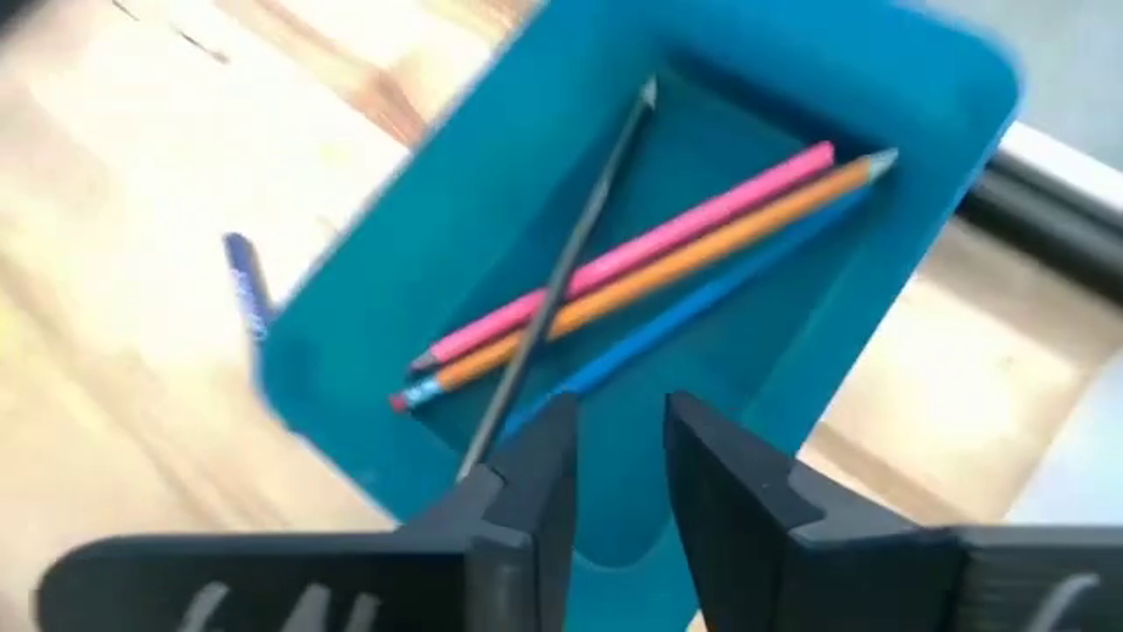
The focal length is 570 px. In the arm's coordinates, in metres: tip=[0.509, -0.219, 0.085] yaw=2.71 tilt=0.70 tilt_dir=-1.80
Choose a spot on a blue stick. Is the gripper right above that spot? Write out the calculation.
Blue stick: at (671, 318)
Spot straight below the gripper: (646, 452)
Gap right in the picture ≈ 0.010 m
Gap up in the picture ≈ 0.043 m
Picture right, in the arm's axes = (cos(yaw), sin(yaw)) = (cos(2.71), sin(2.71)) = (-0.908, 0.418)
Picture up, in the arm's axes = (-sin(yaw), cos(yaw)) = (-0.418, -0.908)
Move = gap right * picture right + gap up * picture up = 0.010 * (-0.908, 0.418) + 0.043 * (-0.418, -0.908) = (-0.027, -0.035) m
New position = tip + move = (0.509, -0.219) + (-0.027, -0.035) = (0.482, -0.254) m
Length of the move = sqrt((-0.027)^2 + (-0.035)^2) = 0.044 m
Lined up (within 0.02 m)? 0.044 >= 0.02, so no
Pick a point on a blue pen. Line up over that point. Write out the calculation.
Blue pen: at (246, 280)
Spot straight below the gripper: (646, 452)
Gap right in the picture ≈ -0.150 m
Gap up in the picture ≈ 0.065 m
Picture right, in the arm's axes = (cos(yaw), sin(yaw)) = (cos(2.71), sin(2.71)) = (-0.908, 0.418)
Picture up, in the arm's axes = (-sin(yaw), cos(yaw)) = (-0.418, -0.908)
Move = gap right * picture right + gap up * picture up = -0.150 * (-0.908, 0.418) + 0.065 * (-0.418, -0.908) = (0.109, -0.122) m
New position = tip + move = (0.509, -0.219) + (0.109, -0.122) = (0.618, -0.341) m
Length of the move = sqrt(0.109^2 + (-0.122)^2) = 0.164 m
Lined up to begin with (within 0.02 m)? 0.164 >= 0.02, so no
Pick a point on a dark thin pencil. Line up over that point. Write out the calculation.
Dark thin pencil: at (576, 243)
Spot straight below the gripper: (646, 452)
Gap right in the picture ≈ -0.020 m
Gap up in the picture ≈ 0.068 m
Picture right, in the arm's axes = (cos(yaw), sin(yaw)) = (cos(2.71), sin(2.71)) = (-0.908, 0.418)
Picture up, in the arm's axes = (-sin(yaw), cos(yaw)) = (-0.418, -0.908)
Move = gap right * picture right + gap up * picture up = -0.020 * (-0.908, 0.418) + 0.068 * (-0.418, -0.908) = (-0.010, -0.070) m
New position = tip + move = (0.509, -0.219) + (-0.010, -0.070) = (0.499, -0.289) m
Length of the move = sqrt((-0.010)^2 + (-0.070)^2) = 0.071 m
Lined up to begin with (within 0.02 m)? 0.071 >= 0.02, so no
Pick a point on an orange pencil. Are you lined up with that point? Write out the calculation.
Orange pencil: at (697, 250)
Spot straight below the gripper: (646, 452)
Gap right in the picture ≈ 0.019 m
Gap up in the picture ≈ 0.059 m
Picture right, in the arm's axes = (cos(yaw), sin(yaw)) = (cos(2.71), sin(2.71)) = (-0.908, 0.418)
Picture up, in the arm's axes = (-sin(yaw), cos(yaw)) = (-0.418, -0.908)
Move = gap right * picture right + gap up * picture up = 0.019 * (-0.908, 0.418) + 0.059 * (-0.418, -0.908) = (-0.042, -0.046) m
New position = tip + move = (0.509, -0.219) + (-0.042, -0.046) = (0.467, -0.265) m
Length of the move = sqrt((-0.042)^2 + (-0.046)^2) = 0.062 m
Lined up (within 0.02 m)? 0.062 >= 0.02, so no
